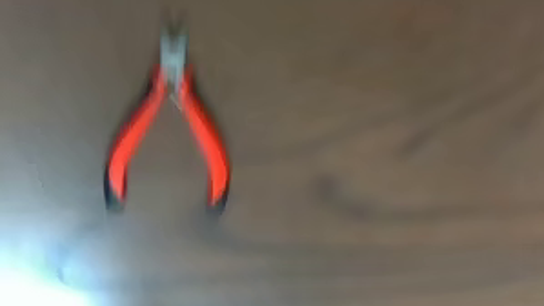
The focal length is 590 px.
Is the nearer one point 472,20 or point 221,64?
point 221,64

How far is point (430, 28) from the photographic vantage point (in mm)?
370

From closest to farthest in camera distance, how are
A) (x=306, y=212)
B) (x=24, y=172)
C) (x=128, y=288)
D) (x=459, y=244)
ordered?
(x=24, y=172)
(x=128, y=288)
(x=306, y=212)
(x=459, y=244)

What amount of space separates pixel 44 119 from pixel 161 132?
6.6cm

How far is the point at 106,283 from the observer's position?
0.342m

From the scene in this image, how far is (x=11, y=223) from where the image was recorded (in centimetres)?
32.1

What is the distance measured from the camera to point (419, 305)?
40.1cm

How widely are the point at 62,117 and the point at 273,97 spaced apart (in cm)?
12.1

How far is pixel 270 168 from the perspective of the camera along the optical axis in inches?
14.09

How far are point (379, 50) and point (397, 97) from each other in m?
0.030

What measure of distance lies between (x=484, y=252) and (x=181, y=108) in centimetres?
21.8

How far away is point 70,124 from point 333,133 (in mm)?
154

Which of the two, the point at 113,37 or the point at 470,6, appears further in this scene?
the point at 470,6

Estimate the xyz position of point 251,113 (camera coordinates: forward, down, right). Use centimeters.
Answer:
(34.9, -2.2, -1.3)

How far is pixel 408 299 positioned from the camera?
0.398 m

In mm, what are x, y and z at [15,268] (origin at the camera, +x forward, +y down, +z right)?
(325, 68, -151)

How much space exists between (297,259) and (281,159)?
2.54 inches

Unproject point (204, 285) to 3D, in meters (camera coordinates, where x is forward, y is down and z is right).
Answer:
(0.359, 0.081, -0.042)

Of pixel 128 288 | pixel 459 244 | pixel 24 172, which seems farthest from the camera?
pixel 459 244

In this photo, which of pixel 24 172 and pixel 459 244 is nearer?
pixel 24 172

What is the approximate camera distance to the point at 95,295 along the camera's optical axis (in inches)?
13.43

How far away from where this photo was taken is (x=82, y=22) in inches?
12.41

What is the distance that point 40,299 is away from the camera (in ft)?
1.090
